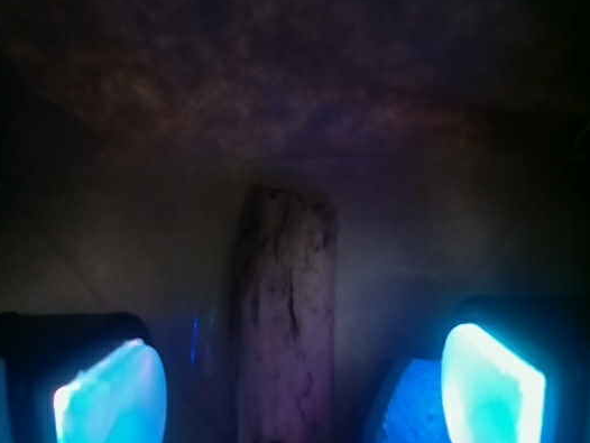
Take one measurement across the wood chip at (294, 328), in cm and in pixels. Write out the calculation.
Actual size ≈ 2.1 cm
Edges: (231, 327), (333, 329)
Size in the image = sqrt((333 - 231)^2 + (329 - 327)^2) = 102 px
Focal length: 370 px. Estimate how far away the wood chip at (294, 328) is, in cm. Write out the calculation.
Depth = focal length * actual size / size in the image = 370 * 2.1 / 102 = 7.6 cm
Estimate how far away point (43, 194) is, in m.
0.091
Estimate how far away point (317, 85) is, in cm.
7.8
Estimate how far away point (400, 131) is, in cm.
8.7
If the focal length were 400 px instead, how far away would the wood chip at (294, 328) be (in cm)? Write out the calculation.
Depth = focal length * actual size / size in the image = 400 * 2.1 / 102 = 8.2 cm
